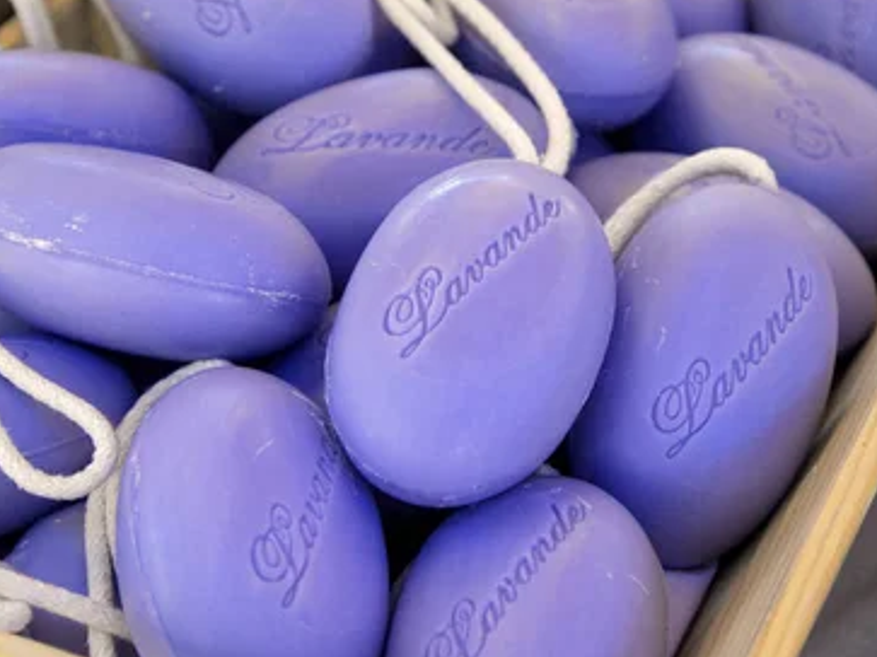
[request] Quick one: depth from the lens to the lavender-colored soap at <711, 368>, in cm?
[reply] 59.7 centimetres
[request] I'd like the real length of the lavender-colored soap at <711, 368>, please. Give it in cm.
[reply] 9.6 centimetres
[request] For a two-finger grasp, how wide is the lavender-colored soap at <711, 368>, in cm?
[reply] 5.5 centimetres
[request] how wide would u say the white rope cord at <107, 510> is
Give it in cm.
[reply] 0.7 centimetres
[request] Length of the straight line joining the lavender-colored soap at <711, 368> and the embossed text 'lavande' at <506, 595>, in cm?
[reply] 7.8 centimetres
